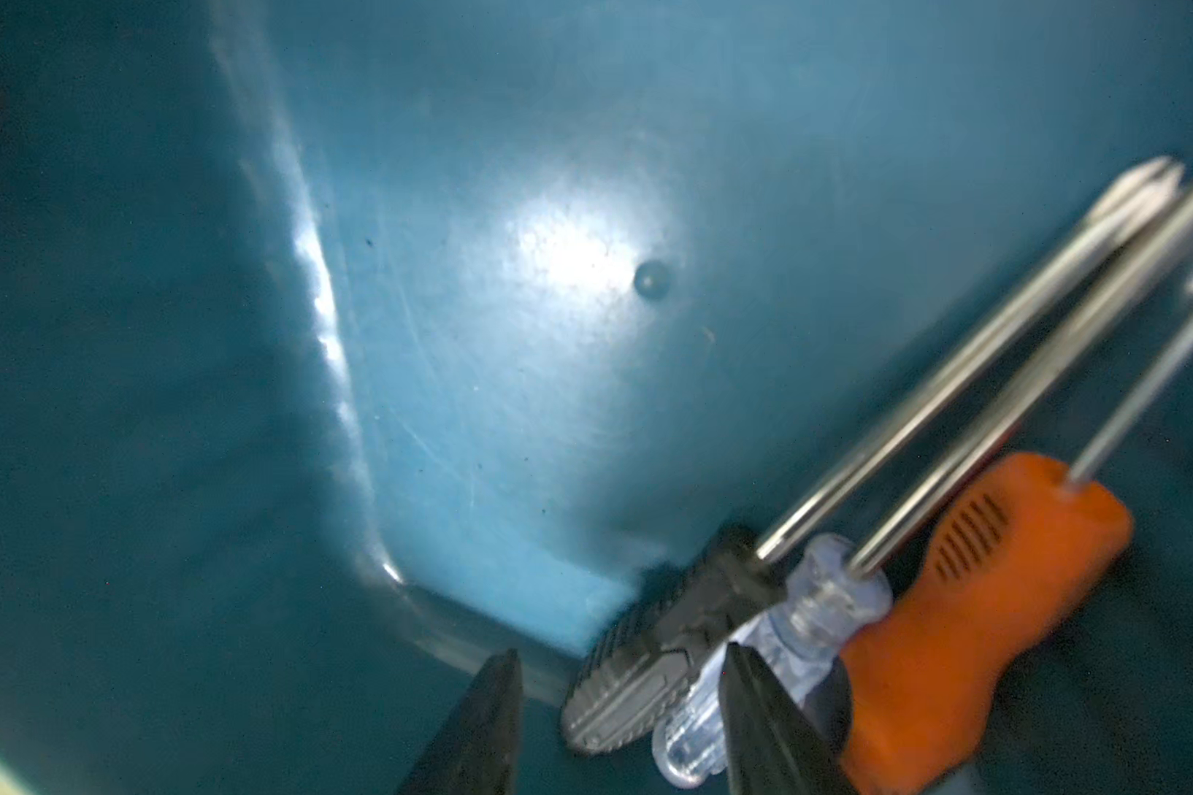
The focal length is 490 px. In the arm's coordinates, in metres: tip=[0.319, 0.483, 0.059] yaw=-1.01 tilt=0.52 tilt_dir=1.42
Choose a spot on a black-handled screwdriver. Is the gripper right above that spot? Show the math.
Black-handled screwdriver: pixel (651, 652)
Going straight down, the gripper lands at: (644, 640)
Error right in the picture ≈ 0.001 m
Error up in the picture ≈ -0.002 m
Picture right, in the arm's axes = (cos(yaw), sin(yaw)) = (cos(-1.01), sin(-1.01)) = (0.532, -0.847)
Picture up, in the arm's axes = (-sin(yaw), cos(yaw)) = (0.847, 0.532)
Move = error right × picture right + error up × picture up = 0.001 × (0.532, -0.847) + (-0.002) × (0.847, 0.532) = (-0.001, -0.002) m
Target = tip + move = (0.319, 0.483) + (-0.001, -0.002) = (0.318, 0.481) m
Distance to move = √((-0.001)² + (-0.002)²) = 0.002 m
Lined up (within 0.02 m)? 0.002 < 0.02, so yes
